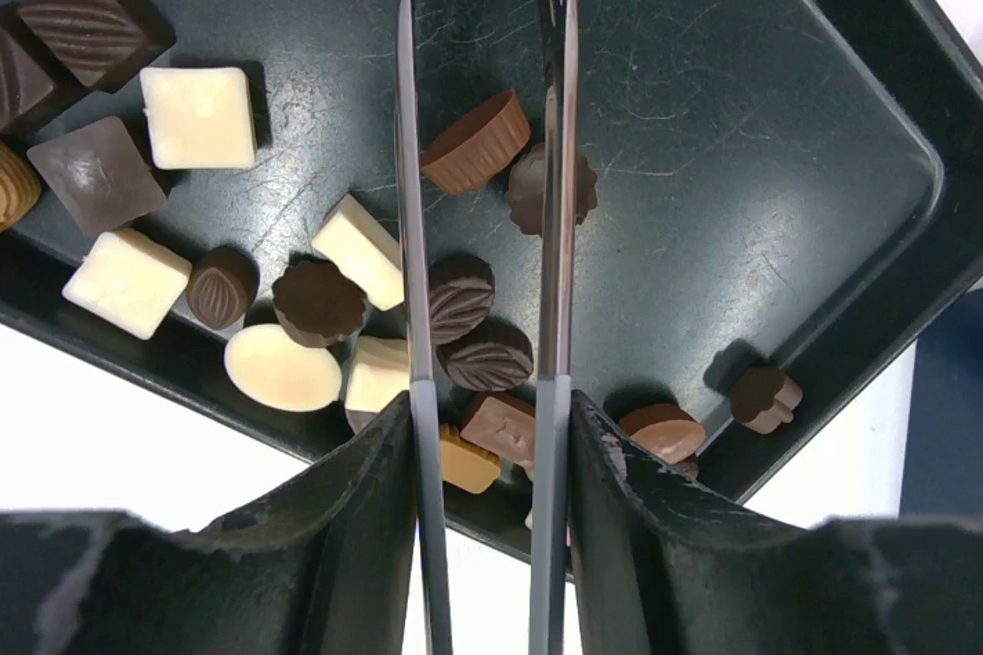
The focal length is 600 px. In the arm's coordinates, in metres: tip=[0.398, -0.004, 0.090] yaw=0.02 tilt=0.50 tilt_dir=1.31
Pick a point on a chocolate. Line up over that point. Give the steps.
Chocolate: at (459, 274)
Going straight down, the gripper lands at: (467, 308)
Offset right in the image ≈ -0.003 m
Offset up in the image ≈ 0.011 m
Image right, in the arm's axes = (cos(yaw), sin(yaw)) = (cos(0.02), sin(0.02)) = (1.000, 0.020)
Image up, in the arm's axes = (-sin(yaw), cos(yaw)) = (-0.020, 1.000)
Move = offset right × image right + offset up × image up = -0.003 × (1.000, 0.020) + 0.011 × (-0.020, 1.000) = (-0.003, 0.011) m
Target = tip + move = (0.398, -0.004) + (-0.003, 0.011) = (0.395, 0.007) m
Length of the move = √((-0.003)² + 0.011²) = 0.011 m
Already lined up (within 0.02 m)? 0.011 < 0.02, so yes
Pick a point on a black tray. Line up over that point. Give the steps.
Black tray: at (806, 144)
Going straight down, the gripper lands at: (467, 308)
Offset right in the image ≈ 0.125 m
Offset up in the image ≈ 0.051 m
Image right, in the arm's axes = (cos(yaw), sin(yaw)) = (cos(0.02), sin(0.02)) = (1.000, 0.020)
Image up, in the arm's axes = (-sin(yaw), cos(yaw)) = (-0.020, 1.000)
Move = offset right × image right + offset up × image up = 0.125 × (1.000, 0.020) + 0.051 × (-0.020, 1.000) = (0.124, 0.053) m
Target = tip + move = (0.398, -0.004) + (0.124, 0.053) = (0.522, 0.049) m
Length of the move = √(0.124² + 0.053²) = 0.135 m
Already lined up (within 0.02 m)? 0.135 ≥ 0.02, so no
